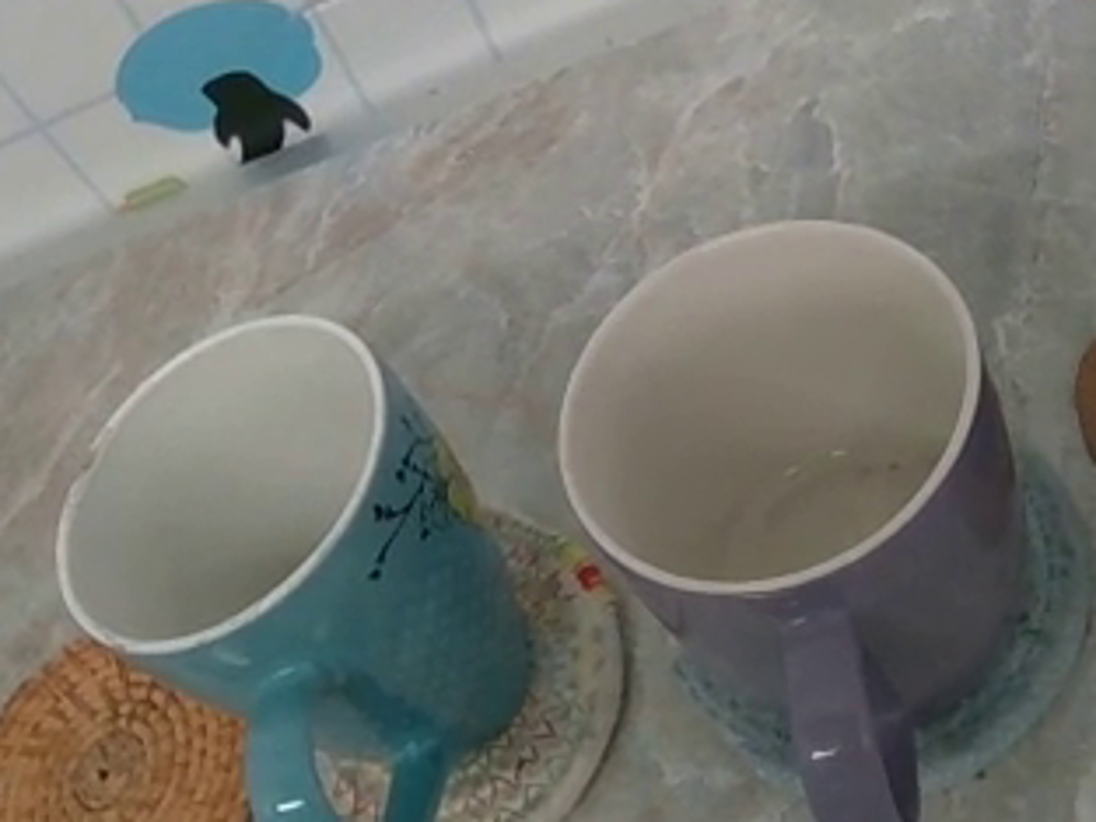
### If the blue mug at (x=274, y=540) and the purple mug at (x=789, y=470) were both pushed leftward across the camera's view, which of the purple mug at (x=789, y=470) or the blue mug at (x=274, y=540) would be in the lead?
The blue mug.

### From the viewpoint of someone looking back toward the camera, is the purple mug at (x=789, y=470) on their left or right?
Left.

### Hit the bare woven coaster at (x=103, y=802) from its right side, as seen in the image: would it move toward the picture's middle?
No.

